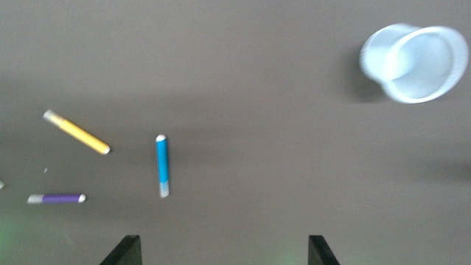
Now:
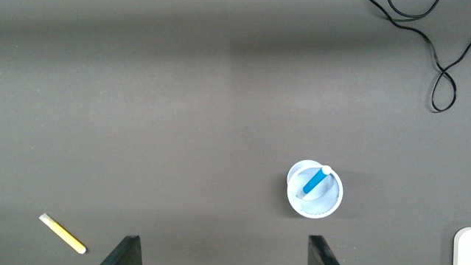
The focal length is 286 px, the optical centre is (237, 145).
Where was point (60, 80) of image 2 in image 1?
out of view
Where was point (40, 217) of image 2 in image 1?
[46, 114]
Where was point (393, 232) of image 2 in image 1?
out of view
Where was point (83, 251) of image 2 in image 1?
[106, 151]
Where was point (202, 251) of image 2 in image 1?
[250, 144]
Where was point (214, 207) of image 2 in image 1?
[267, 93]
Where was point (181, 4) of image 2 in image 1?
out of view
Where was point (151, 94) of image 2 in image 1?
out of view
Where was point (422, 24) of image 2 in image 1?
out of view
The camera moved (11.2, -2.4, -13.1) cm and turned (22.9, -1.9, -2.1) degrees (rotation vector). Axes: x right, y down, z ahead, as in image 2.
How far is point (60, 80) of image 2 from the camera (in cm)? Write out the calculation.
Same point in image 1: out of view, so can't triangulate
Depth: about 63.9 cm
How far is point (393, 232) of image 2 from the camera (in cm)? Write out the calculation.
Same point in image 1: out of view, so can't triangulate
Depth: about 54.9 cm
